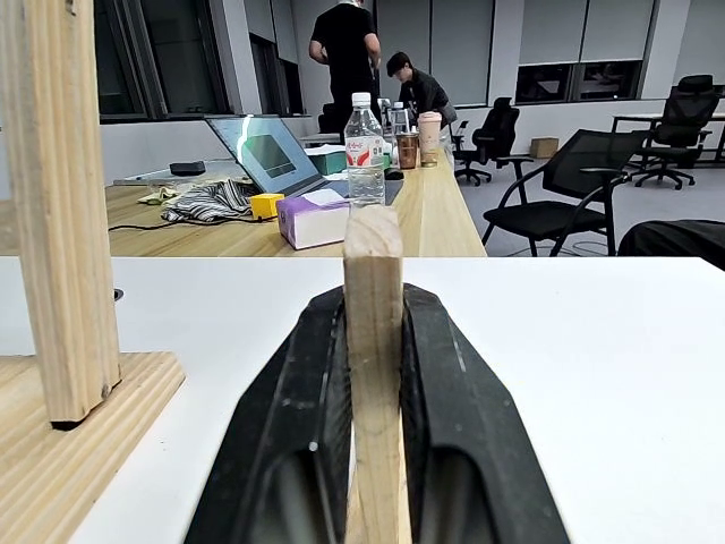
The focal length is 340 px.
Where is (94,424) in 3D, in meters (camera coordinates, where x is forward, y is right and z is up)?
(0.186, -0.148, -0.076)

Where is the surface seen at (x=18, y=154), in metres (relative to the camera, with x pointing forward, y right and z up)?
(0.147, -0.152, 0.056)

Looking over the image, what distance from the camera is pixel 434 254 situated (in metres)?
0.509

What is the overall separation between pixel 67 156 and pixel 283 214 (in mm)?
409

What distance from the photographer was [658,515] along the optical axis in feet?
0.516

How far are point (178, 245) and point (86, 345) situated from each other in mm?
442

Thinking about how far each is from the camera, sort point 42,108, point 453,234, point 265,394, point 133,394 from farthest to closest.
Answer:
point 453,234
point 133,394
point 42,108
point 265,394

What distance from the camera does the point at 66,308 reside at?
0.171 m

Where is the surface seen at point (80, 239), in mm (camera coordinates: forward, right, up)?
(169, -142, 22)

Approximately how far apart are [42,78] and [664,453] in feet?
1.148

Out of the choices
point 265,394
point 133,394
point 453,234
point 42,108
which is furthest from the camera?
point 453,234

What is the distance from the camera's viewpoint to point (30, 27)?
132 mm

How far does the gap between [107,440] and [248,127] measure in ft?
2.745

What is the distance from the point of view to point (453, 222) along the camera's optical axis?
66.5 centimetres

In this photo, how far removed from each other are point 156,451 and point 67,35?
0.698ft

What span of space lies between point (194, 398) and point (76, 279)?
108 mm

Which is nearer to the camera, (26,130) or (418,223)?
(26,130)

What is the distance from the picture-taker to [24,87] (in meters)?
0.139

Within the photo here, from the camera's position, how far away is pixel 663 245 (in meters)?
0.834

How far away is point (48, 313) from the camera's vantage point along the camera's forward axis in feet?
0.554

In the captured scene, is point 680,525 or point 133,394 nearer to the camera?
point 680,525

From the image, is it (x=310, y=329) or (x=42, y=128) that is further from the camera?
(x=42, y=128)

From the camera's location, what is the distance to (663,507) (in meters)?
0.160
